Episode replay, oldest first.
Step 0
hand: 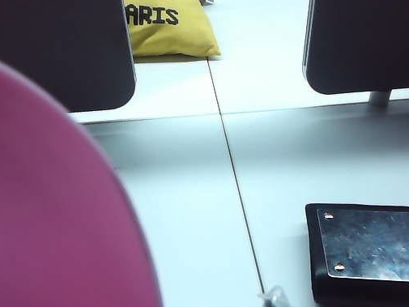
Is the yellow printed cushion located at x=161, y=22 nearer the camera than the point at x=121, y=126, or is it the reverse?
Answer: point at x=121, y=126
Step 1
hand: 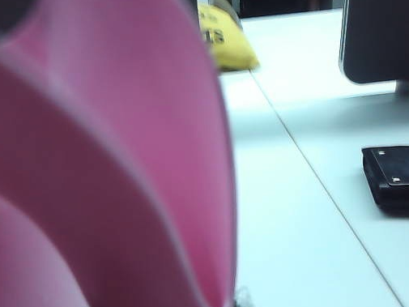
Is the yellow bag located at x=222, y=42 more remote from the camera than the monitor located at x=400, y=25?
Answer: yes
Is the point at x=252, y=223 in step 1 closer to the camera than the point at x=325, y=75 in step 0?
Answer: yes
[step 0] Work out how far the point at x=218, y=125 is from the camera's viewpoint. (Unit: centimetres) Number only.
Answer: 44.5
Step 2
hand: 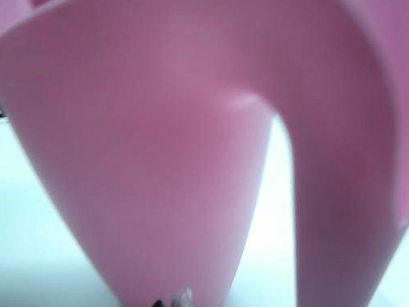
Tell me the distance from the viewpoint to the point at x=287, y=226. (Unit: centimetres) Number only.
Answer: 29.4
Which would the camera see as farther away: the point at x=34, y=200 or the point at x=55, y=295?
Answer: point at x=34, y=200
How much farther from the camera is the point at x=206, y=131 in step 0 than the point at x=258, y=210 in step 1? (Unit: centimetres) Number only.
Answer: 9.5
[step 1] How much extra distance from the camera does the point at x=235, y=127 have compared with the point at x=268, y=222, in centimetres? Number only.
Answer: 18.1
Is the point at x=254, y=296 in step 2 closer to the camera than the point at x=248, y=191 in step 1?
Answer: yes
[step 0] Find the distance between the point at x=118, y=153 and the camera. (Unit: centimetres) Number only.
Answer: 40.6
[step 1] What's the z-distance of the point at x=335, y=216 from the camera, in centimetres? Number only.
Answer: 32.5
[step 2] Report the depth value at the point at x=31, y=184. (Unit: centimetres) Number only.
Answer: 37.4
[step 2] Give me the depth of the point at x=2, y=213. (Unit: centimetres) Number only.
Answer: 34.0
